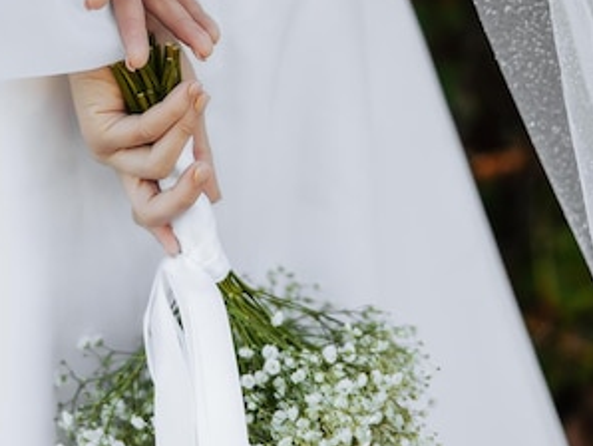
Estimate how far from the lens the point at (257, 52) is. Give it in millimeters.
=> Around 1497mm.
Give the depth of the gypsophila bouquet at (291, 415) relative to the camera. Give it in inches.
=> 51.4in.
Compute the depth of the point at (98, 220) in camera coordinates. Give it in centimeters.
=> It's about 143.9cm away.
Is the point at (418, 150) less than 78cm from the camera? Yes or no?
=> no
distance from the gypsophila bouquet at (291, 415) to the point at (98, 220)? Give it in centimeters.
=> It's about 20.6cm.
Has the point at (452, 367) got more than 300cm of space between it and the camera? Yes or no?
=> no
